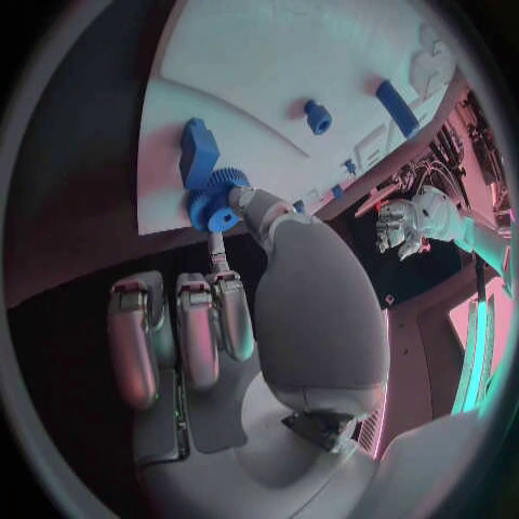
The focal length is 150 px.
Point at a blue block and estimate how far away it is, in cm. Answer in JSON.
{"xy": [200, 151], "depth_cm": 5.2}
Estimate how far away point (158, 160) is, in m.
0.067
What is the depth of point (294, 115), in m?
0.069
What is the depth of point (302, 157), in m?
0.130
